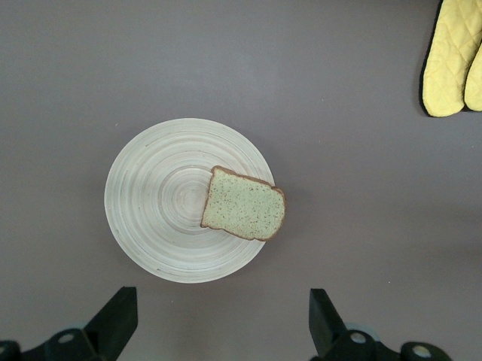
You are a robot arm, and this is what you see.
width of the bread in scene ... 0.140 m
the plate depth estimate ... 0.541 m
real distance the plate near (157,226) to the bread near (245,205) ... 0.170 m
